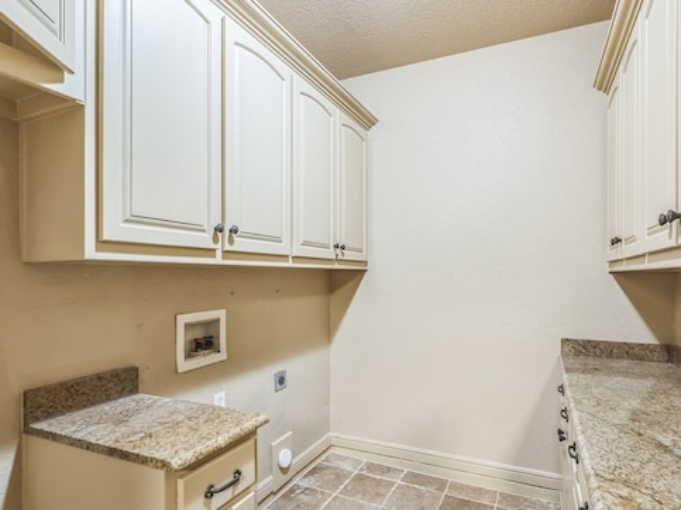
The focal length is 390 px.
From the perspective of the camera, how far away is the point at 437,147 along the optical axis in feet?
7.77

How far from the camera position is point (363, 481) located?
2.22 m

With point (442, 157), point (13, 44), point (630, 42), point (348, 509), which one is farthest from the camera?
point (442, 157)

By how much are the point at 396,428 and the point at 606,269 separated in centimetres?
155

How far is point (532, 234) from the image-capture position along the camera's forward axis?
2.10 metres

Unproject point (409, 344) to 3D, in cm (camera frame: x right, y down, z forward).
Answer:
(45, 57, 241)

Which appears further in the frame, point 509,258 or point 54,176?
point 509,258

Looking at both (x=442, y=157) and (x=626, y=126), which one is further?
(x=442, y=157)

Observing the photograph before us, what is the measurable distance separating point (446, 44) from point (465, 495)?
2.56 metres

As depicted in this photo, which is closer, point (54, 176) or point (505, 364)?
point (54, 176)

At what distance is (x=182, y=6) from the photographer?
125 cm

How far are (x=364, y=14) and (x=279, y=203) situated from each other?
1114mm

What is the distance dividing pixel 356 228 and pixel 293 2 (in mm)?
1192

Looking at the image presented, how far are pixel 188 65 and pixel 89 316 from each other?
87cm

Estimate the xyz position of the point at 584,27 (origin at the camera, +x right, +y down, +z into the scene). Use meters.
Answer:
(1.31, -1.21, 2.02)

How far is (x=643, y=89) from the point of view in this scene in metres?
1.24

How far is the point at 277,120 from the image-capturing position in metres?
1.69

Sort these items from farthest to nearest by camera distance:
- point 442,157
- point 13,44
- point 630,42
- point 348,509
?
point 442,157 → point 348,509 → point 630,42 → point 13,44

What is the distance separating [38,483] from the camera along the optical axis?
1135 millimetres

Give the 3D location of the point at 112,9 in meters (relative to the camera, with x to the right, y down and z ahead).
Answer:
(-0.58, -0.63, 1.05)

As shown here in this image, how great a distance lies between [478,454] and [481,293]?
95 centimetres

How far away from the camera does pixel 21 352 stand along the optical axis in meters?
1.15

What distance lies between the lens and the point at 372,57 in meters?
2.39
